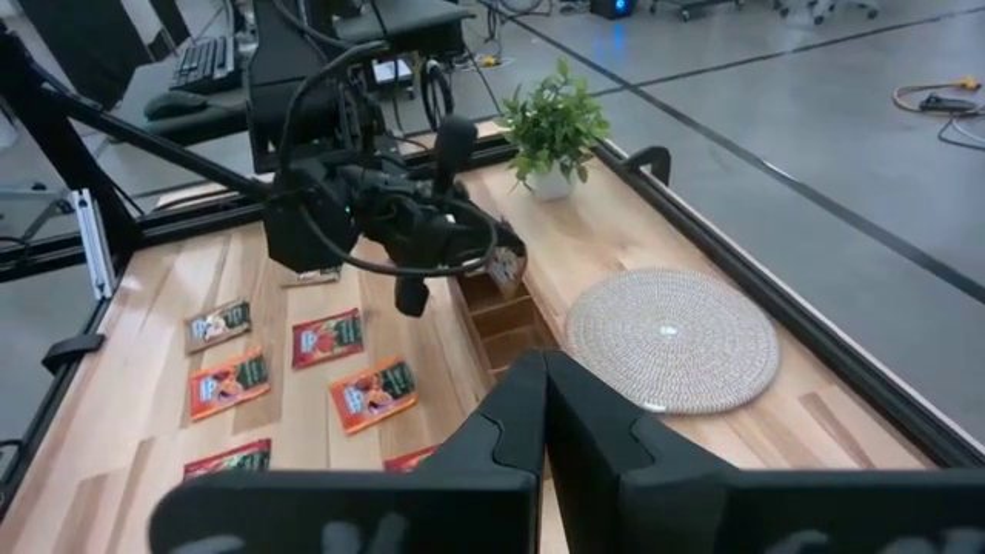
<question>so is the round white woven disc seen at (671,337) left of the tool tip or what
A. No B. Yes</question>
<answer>A</answer>
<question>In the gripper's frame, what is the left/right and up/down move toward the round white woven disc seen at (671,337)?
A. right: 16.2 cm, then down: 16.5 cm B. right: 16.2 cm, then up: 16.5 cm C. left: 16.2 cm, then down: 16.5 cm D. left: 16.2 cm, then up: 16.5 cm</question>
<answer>A</answer>
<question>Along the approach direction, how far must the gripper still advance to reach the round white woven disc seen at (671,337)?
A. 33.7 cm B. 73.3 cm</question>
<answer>A</answer>
